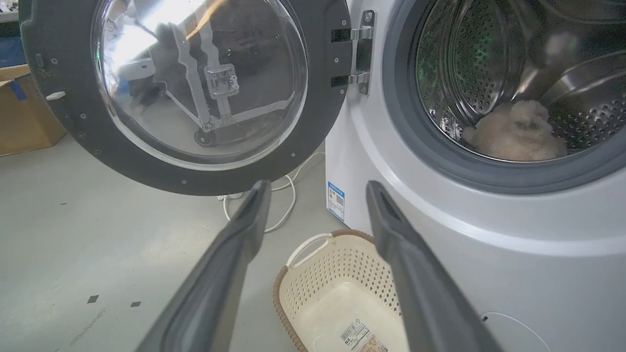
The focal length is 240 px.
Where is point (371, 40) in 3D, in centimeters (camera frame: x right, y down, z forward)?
(10.4, -23.3, 41.2)

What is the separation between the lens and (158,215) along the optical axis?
0.816 metres

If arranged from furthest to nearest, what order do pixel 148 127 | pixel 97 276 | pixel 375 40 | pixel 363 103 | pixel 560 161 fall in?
pixel 97 276 → pixel 363 103 → pixel 375 40 → pixel 148 127 → pixel 560 161

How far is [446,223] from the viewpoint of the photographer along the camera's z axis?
0.412 metres

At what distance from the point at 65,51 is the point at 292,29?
304 mm

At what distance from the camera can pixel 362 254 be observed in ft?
1.733

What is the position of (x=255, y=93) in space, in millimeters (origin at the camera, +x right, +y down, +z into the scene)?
(-78, -113, 333)

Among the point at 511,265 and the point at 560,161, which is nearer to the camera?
the point at 560,161

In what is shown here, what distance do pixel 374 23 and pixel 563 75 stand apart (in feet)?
1.475

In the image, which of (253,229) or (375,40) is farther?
(375,40)

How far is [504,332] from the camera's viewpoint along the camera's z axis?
390mm

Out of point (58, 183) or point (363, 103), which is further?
point (58, 183)

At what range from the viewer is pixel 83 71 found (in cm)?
31.6

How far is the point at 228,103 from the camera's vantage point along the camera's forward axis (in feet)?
1.096

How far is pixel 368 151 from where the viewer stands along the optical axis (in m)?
0.508

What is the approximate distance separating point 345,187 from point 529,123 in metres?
0.386

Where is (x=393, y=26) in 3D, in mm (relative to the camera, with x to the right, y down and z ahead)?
(130, -234, 373)

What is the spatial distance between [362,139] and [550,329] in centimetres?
42.8

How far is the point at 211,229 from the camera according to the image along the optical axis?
75.7 centimetres

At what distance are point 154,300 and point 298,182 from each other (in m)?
0.566

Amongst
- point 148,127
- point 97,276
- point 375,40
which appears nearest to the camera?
point 148,127

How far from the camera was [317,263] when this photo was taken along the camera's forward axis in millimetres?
513

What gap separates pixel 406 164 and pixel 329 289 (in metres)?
0.338
